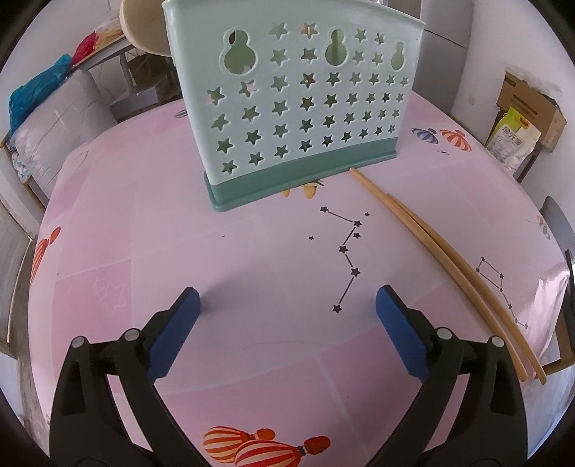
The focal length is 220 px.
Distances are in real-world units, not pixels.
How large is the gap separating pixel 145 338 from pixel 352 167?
0.623ft

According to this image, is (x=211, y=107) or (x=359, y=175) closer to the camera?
(x=211, y=107)

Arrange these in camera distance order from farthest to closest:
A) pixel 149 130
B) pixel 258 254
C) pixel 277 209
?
1. pixel 149 130
2. pixel 277 209
3. pixel 258 254

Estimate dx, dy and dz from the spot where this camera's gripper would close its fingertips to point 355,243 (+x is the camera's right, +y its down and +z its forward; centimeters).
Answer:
(4.4, -2.5, 1.0)

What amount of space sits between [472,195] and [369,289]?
0.173 meters

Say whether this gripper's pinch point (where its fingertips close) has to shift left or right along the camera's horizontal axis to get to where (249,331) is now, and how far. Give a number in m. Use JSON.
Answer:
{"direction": "left", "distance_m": 0.021}

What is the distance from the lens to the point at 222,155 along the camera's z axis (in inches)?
5.02

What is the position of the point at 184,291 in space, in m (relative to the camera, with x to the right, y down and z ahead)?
(-0.054, 0.032, 0.102)

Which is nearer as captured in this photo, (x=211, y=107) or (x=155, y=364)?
(x=155, y=364)

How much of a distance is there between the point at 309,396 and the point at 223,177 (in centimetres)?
13.9

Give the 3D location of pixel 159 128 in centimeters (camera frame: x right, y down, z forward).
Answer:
(-18.6, -14.3, 25.3)

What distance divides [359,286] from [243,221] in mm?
88

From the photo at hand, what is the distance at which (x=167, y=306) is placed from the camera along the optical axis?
0.369 feet

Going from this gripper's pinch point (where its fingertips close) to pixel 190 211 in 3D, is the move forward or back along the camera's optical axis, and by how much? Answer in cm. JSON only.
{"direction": "forward", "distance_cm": 2.7}

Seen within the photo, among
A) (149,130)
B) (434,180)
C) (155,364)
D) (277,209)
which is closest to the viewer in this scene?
(155,364)

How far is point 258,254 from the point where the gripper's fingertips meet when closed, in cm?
2.7

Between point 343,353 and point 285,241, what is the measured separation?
7.7 centimetres

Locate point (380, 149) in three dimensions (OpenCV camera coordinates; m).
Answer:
(0.087, -0.075, 0.189)

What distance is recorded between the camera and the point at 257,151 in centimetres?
13.7

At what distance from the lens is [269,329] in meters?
0.107

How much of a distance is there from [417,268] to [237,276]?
0.116 meters

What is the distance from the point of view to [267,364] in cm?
9.6

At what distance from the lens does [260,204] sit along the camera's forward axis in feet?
0.528

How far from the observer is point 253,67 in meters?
0.092

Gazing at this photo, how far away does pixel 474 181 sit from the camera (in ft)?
0.622

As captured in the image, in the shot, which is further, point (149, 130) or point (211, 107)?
point (149, 130)

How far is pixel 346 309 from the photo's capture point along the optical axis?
4.47 inches
